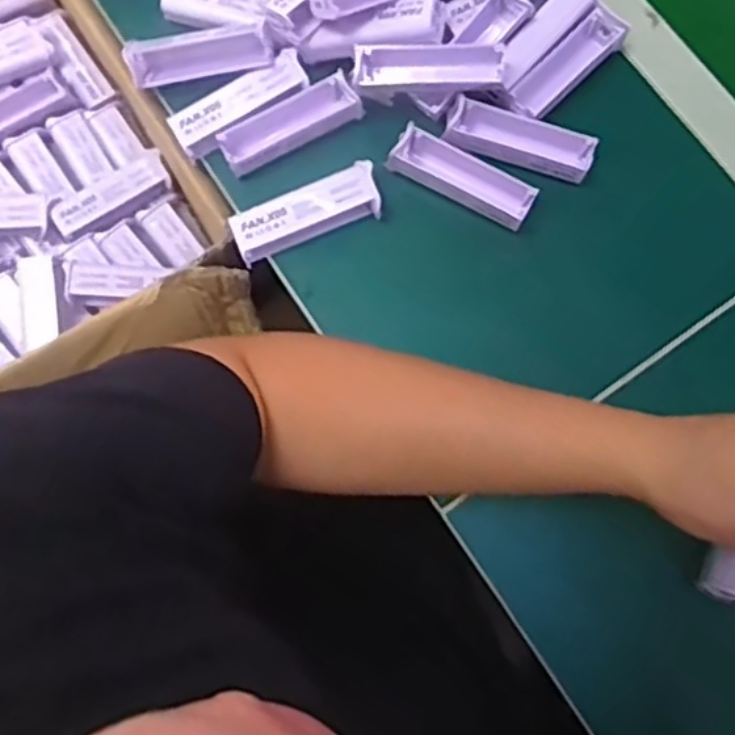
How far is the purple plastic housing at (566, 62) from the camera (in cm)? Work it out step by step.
Edges: (519, 114), (618, 19)
Actual size ≈ 9.7 cm
Apparent size = sqrt((618 - 519)^2 + (114 - 19)^2) = 137 px
Focal length ≈ 830 px
Depth = focal length * actual size / apparent size = 830 * 9.7 / 137 = 58.8 cm
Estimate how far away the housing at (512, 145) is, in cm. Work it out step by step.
Edges: (447, 119), (592, 165)
Actual size ≈ 10.3 cm
Apparent size = sqrt((592 - 447)^2 + (165 - 119)^2) = 152 px
Depth = focal length * actual size / apparent size = 830 * 10.3 / 152 = 56.2 cm
